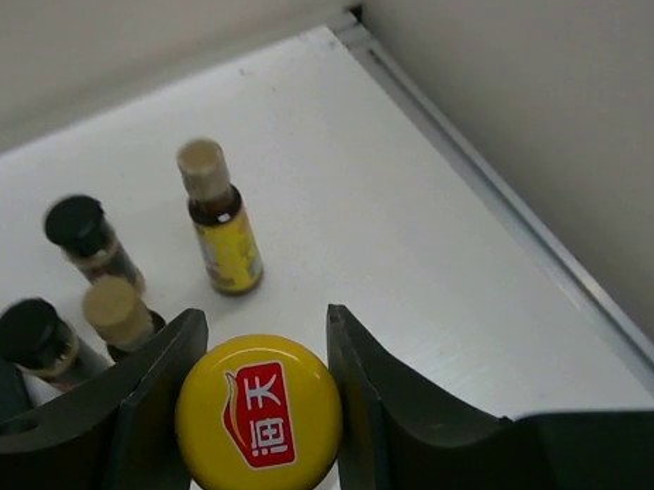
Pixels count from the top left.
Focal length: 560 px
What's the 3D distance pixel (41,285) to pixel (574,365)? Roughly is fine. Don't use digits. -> forty-three centimetres
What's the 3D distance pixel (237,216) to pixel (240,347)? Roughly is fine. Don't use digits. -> twenty-six centimetres
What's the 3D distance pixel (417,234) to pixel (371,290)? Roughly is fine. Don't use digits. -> seven centimetres
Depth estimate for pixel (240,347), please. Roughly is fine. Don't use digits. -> eleven centimetres
